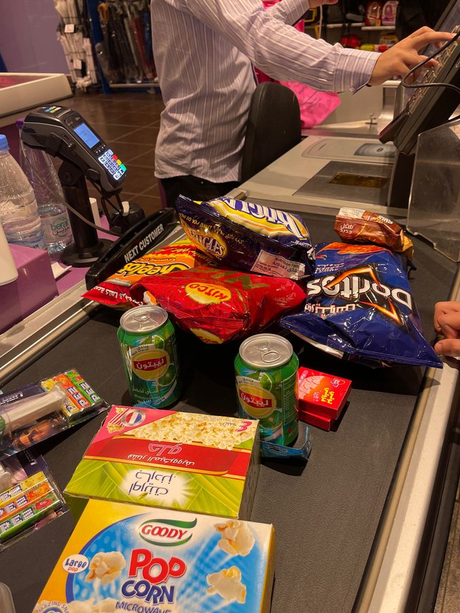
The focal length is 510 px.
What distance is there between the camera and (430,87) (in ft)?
4.25

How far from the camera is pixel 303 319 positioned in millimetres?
882

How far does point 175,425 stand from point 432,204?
99 cm

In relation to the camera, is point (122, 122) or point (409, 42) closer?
point (409, 42)

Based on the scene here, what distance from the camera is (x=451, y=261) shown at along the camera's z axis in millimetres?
1264

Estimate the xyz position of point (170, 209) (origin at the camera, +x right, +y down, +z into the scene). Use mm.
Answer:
(-169, -275, 1452)

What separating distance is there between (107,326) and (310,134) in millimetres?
1720

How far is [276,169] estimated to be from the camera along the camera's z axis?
191 centimetres

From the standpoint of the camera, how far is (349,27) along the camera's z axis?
5.63m

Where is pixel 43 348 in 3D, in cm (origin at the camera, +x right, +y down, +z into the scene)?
(-37, 9, 103)

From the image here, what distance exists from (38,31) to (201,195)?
20.3ft

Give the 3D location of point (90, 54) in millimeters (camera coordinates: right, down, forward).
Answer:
(-1932, -3499, 7079)

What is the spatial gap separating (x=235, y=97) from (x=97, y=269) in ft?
3.49

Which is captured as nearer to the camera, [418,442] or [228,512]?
[228,512]

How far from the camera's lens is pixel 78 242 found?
142 cm

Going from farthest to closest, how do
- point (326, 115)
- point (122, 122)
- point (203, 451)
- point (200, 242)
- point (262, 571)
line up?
point (122, 122) > point (326, 115) > point (200, 242) > point (203, 451) > point (262, 571)

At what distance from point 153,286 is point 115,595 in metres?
0.51

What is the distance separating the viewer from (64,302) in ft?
3.86

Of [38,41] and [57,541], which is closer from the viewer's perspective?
[57,541]

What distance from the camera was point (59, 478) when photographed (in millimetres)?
761

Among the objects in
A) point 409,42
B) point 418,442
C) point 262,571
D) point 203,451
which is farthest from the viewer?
point 409,42

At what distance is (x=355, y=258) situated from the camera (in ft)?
3.44

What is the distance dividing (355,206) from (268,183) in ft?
1.15
